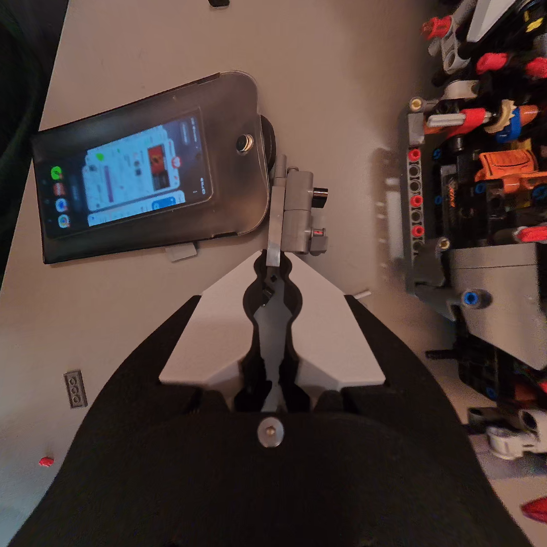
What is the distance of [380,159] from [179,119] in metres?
0.141

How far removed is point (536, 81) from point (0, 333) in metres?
0.417

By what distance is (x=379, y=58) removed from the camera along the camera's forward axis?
0.150m

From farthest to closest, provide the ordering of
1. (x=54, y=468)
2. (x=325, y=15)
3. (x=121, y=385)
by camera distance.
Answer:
(x=54, y=468)
(x=325, y=15)
(x=121, y=385)

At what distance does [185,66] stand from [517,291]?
0.814 ft

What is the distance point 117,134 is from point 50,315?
0.172 metres

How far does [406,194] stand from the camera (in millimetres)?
126

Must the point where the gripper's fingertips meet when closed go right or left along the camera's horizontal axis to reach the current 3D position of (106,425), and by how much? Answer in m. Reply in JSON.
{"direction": "left", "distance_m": 0.040}

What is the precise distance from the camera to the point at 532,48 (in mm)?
94

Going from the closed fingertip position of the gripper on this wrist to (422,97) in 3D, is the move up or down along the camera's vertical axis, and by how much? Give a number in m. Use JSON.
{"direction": "up", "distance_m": 0.097}

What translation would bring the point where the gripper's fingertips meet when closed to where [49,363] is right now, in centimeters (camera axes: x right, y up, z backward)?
(-20.7, -9.8, -5.9)

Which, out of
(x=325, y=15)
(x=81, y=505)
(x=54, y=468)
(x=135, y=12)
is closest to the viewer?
(x=81, y=505)

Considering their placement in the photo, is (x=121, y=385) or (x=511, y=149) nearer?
(x=121, y=385)

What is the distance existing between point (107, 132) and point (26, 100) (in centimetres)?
13.1

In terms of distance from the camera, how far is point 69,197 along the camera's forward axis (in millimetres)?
184

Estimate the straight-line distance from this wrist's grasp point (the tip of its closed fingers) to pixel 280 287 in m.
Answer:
0.029

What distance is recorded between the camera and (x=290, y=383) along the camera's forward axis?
6.57 inches

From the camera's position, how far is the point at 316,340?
0.075m

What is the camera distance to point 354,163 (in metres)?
0.155

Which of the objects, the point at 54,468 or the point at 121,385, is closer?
the point at 121,385

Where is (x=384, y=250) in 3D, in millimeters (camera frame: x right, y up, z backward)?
(74, 15, -153)

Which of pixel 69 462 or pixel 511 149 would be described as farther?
pixel 511 149

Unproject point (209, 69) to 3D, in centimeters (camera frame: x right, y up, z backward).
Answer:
(-4.9, 15.5, -17.4)

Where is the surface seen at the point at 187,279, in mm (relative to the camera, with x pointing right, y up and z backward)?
(-69, -4, -182)

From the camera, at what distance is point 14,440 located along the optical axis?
221 mm

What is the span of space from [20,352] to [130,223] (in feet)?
0.589

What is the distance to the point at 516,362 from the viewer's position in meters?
0.097
